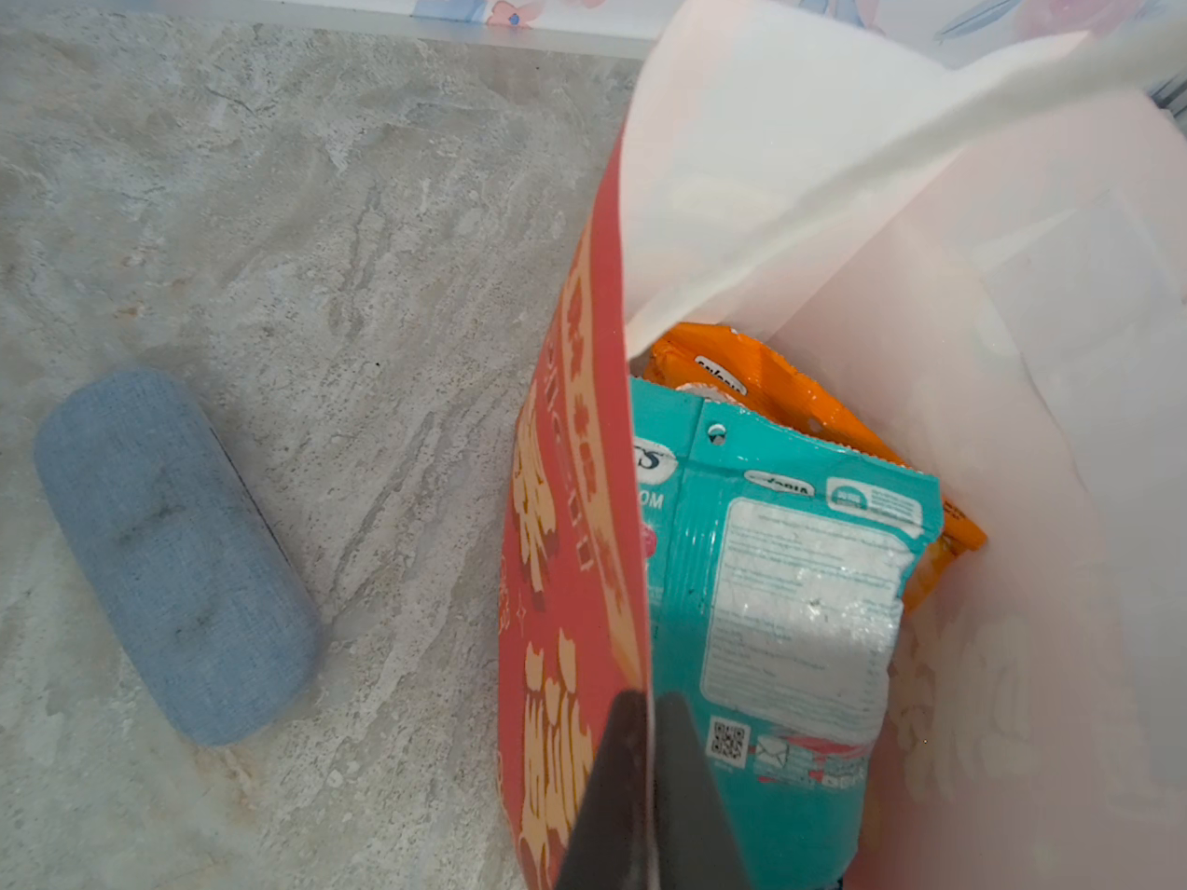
At full length, the blue fabric case at <179, 554> measures close to 16 cm.
By my estimate, the teal packet at <794, 527> is 18 cm from the camera.
From the lens, the orange packet at <707, 356> is about 24 cm away.
